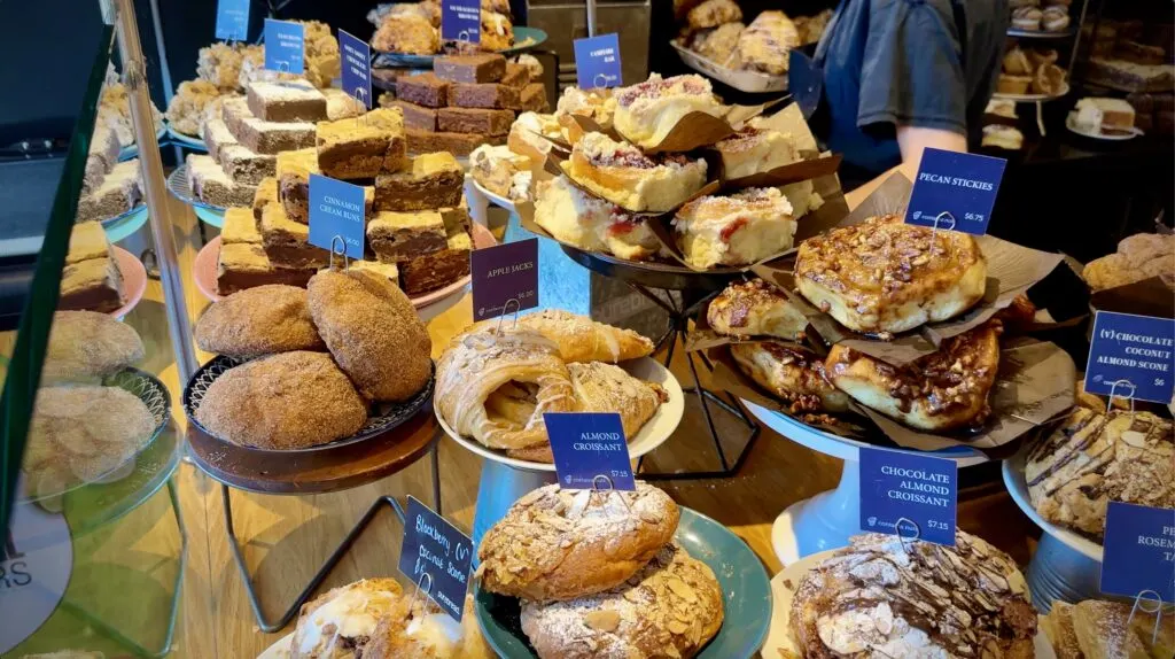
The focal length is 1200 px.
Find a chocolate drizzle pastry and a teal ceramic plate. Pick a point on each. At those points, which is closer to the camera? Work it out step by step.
Chocolate drizzle pastry: pixel (913, 602), depth ≈ 78.6 cm
Teal ceramic plate: pixel (700, 548), depth ≈ 90.4 cm
Compare the depths: 78.6 < 90.4
Closer to the camera: chocolate drizzle pastry
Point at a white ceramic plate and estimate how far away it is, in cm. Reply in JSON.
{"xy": [638, 442], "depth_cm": 96.7}
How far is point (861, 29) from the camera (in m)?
1.384
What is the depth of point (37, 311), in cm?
53.5
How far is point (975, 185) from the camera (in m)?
0.936
